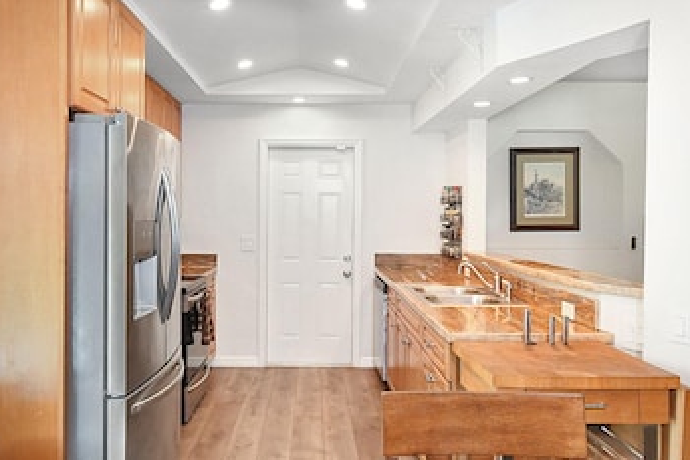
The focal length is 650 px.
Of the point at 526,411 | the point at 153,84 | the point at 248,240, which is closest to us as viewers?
the point at 526,411

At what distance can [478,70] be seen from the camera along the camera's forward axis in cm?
340

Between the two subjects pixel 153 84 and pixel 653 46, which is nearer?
pixel 653 46

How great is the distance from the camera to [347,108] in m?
5.58

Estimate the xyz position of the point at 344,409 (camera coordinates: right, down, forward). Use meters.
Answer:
(-0.02, 1.23, 4.44)

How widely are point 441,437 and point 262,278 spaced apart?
4318 mm

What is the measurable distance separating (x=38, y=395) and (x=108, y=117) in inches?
39.0

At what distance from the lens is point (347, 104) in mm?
5463

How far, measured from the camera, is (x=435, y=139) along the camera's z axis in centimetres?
565

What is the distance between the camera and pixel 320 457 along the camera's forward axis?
358 centimetres

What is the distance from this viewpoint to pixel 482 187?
4.89 meters

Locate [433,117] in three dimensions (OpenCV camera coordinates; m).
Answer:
(0.64, -0.82, 4.82)

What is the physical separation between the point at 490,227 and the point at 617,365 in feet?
12.2

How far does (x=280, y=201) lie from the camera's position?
5606mm

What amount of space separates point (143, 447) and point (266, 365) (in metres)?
3.12

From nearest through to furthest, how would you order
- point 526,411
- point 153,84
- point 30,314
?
point 526,411, point 30,314, point 153,84

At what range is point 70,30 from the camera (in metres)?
2.18

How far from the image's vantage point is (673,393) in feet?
6.81

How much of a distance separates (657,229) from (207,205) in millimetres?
3938

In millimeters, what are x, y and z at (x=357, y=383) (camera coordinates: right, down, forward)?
(88, 1203, 5092)

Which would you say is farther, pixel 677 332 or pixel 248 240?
pixel 248 240

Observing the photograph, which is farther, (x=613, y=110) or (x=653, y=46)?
(x=613, y=110)

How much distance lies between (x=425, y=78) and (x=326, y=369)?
8.35 ft
